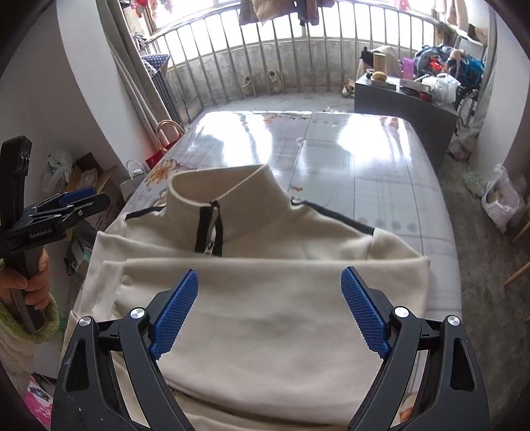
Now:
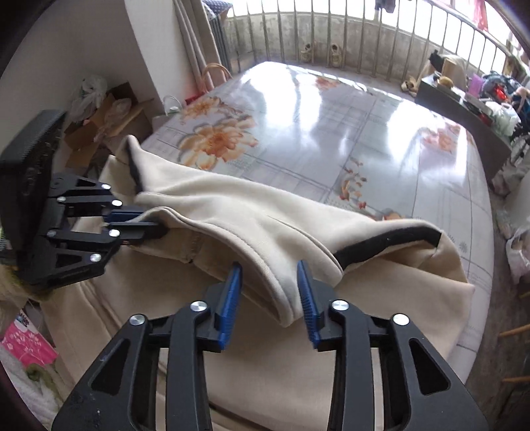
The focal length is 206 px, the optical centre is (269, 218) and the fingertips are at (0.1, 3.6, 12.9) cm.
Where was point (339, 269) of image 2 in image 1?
[290, 276]
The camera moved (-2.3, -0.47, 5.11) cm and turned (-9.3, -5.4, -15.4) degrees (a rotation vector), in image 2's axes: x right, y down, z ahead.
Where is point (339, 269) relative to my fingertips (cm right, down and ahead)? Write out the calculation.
In image 1: (290, 276)
Lens distortion: too large to triangulate
Depth by eye ≈ 13.5 cm
Right of the camera ≈ 4.9 cm
Down from the camera ≈ 3.5 cm
Offset = (right, down, depth) - fingertips = (4.9, 3.5, 13.5) - (0.1, 3.6, 12.9) = (4.8, -0.1, 0.6) cm
Between the fingers? maybe
